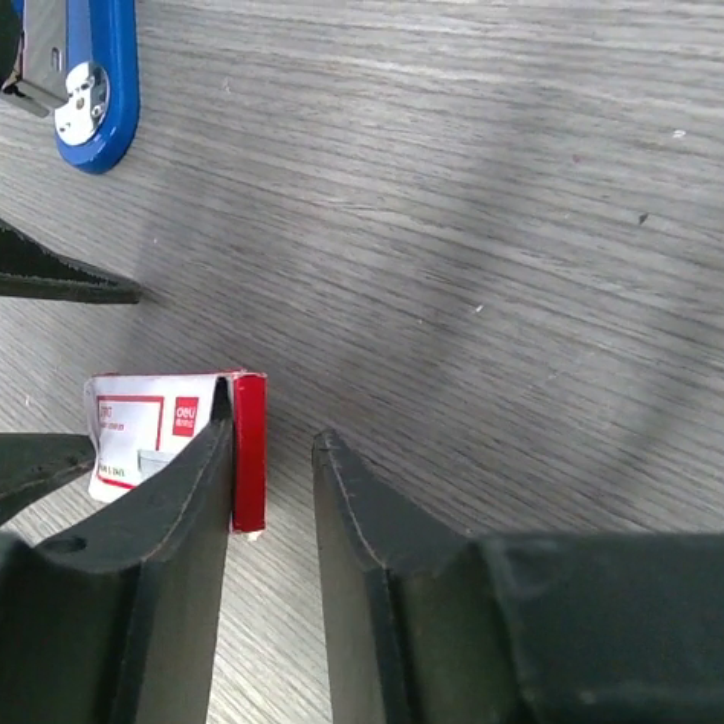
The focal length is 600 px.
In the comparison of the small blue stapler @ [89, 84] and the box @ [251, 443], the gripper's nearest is the box.
